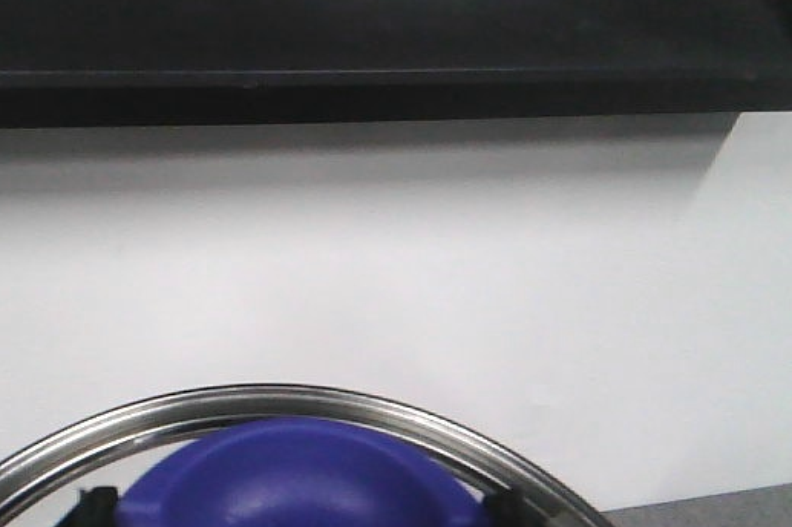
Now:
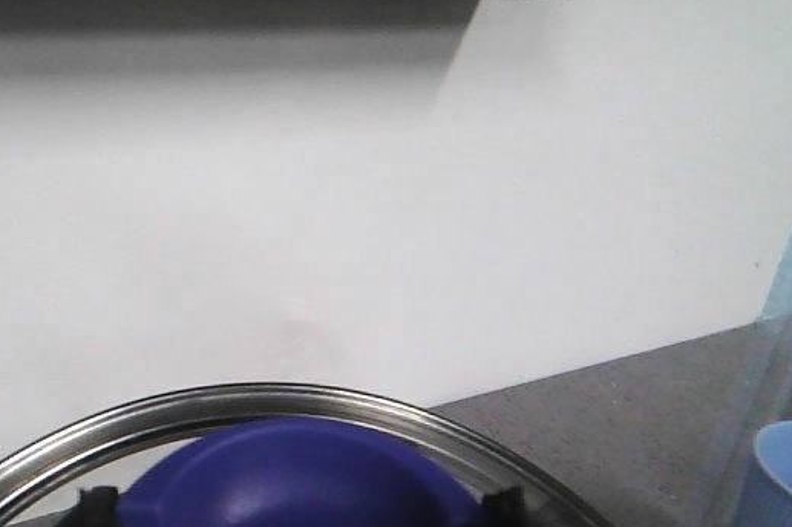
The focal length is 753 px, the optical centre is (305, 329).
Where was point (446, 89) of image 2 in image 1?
[701, 196]
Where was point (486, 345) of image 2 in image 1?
[725, 444]
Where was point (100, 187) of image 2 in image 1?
[380, 280]
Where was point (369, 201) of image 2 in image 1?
[617, 298]
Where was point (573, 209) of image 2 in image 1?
out of view
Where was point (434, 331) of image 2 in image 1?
[672, 426]
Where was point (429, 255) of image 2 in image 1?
[673, 351]
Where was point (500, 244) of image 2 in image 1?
[747, 344]
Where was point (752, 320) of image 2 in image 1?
out of view
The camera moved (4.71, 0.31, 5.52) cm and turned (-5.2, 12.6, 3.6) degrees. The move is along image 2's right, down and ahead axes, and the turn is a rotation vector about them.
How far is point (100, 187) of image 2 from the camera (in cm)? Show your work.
In image 1: (380, 280)
Lens distortion: small
Corrected for the turn = (380, 280) rotated by (5.2, -12.6, -3.6) degrees = (208, 211)
Disparity in x = 208 − 100 = 108 px
Pixels from centre = 208 − 305 = -97 px
Depth = (focal length × move right − pixels from centre × move ahead) / disparity = (753 × 4.71 − (-97) × 5.52) / 108 = (3546.63 − (-535.44)) / 108 = 4082.07 / 108 = 37.8 cm
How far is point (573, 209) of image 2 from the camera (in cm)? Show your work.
In image 1: out of view, so can't triangulate
Estimated depth ≈ 52.9 cm
